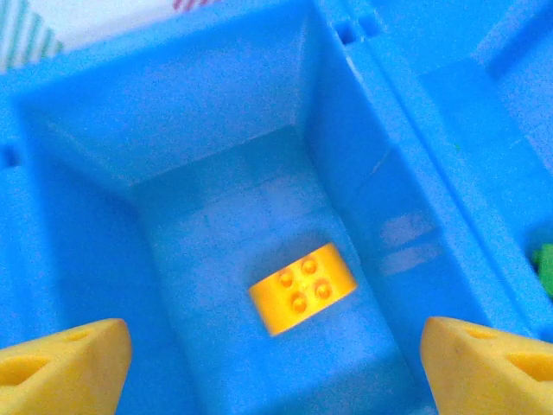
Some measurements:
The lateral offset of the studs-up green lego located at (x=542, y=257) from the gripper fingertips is 7 inches right.
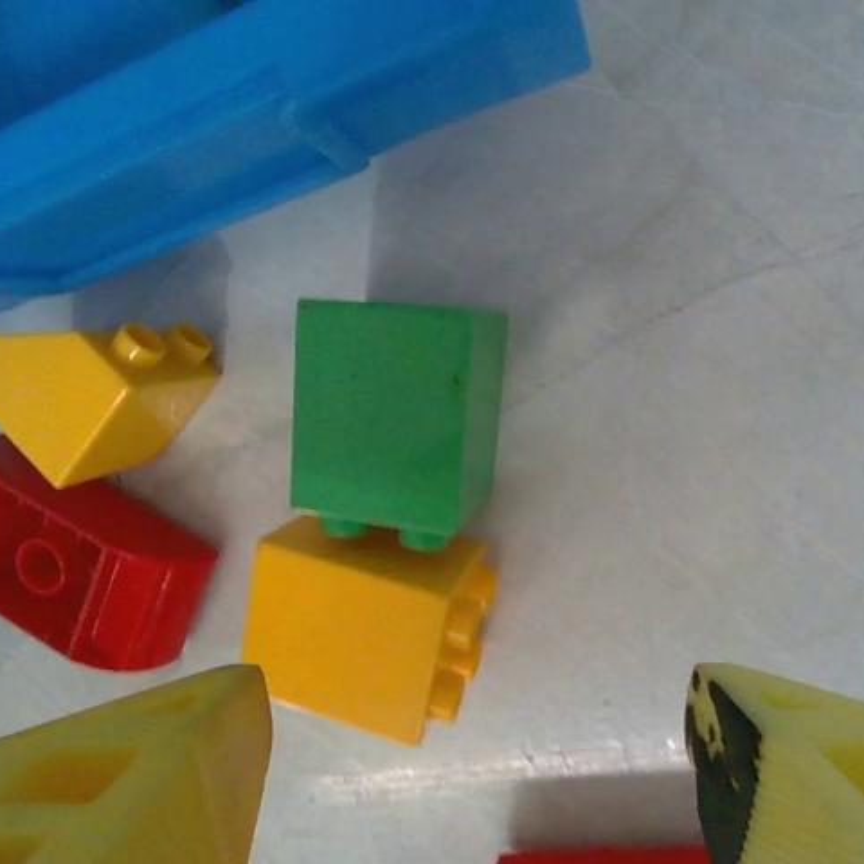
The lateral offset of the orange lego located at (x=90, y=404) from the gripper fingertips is 3 inches left.
